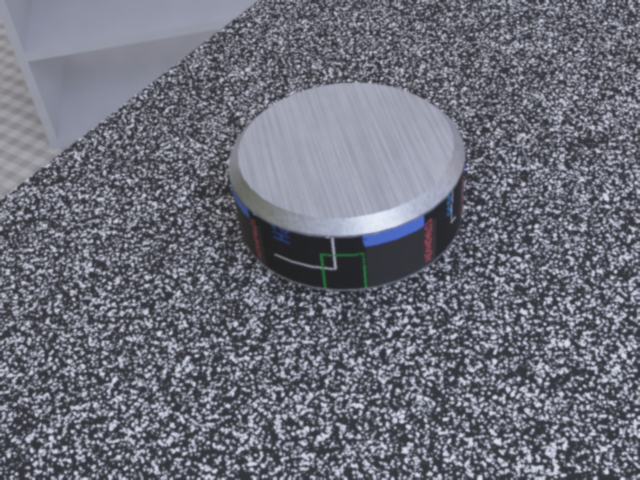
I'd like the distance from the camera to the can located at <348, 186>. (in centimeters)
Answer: 28.8 cm
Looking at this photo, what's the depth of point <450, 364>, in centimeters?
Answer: 27.5 cm
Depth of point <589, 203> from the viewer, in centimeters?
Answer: 32.3 cm
